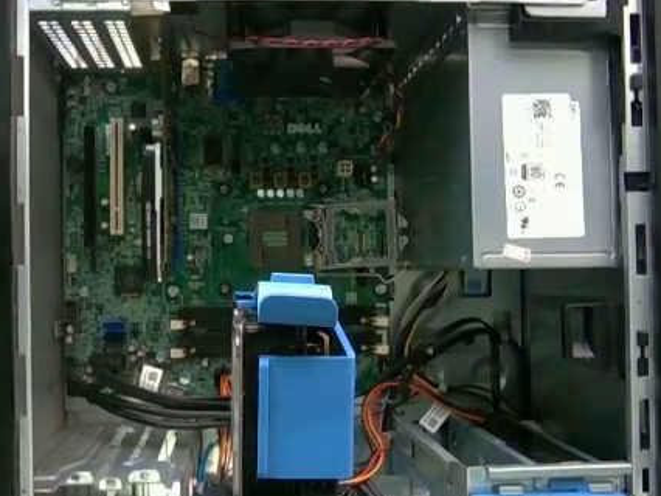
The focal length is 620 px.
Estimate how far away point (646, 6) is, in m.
0.321
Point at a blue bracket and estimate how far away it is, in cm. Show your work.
Location: (304, 422)
Opposite edges: (257, 382), (354, 372)
Span in pixels = sqrt((354 - 257)^2 + (382 - 372)^2) = 98 px
Actual span ≈ 2.1 cm
Depth = focal length * actual span / span in pixels = 620 * 2.1 / 98 = 13.3 cm
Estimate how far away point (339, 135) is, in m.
0.466
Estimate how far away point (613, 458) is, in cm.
34.4
